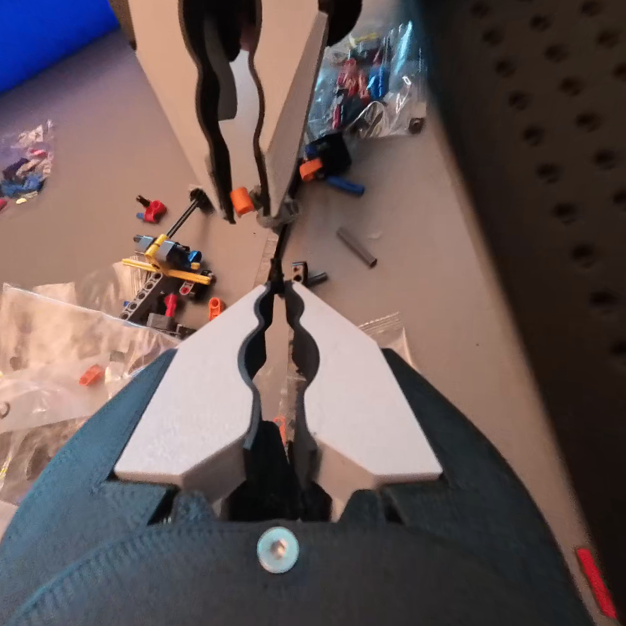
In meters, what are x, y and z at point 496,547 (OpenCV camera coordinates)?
(0.029, 0.038, 0.055)

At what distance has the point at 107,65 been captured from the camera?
0.287 meters

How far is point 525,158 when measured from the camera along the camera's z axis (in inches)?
6.89

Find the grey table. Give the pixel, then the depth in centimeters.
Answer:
[91,129], 27.2 centimeters

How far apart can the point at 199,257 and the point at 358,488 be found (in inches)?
7.34

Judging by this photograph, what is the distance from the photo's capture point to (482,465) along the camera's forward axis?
6.8 centimetres

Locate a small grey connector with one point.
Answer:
(281,219)

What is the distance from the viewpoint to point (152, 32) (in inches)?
4.36

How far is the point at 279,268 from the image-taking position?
18.3 cm

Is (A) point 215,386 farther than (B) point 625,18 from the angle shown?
No

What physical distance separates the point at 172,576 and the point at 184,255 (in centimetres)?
18.9

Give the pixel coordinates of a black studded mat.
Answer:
(570, 181)

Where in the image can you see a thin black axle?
(279,255)

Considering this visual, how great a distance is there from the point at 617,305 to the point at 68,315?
269 millimetres

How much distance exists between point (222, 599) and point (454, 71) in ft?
0.816

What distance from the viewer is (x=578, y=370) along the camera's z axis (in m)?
0.153

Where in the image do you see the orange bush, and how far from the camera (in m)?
[241,200], 0.129 m

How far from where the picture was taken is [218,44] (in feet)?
0.455

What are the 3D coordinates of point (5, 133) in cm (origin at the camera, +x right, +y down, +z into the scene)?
(-29.9, -17.3, 29.4)

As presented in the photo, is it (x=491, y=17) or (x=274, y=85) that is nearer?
(x=274, y=85)

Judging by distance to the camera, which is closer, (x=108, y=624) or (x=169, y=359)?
(x=108, y=624)

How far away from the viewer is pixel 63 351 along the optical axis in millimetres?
209
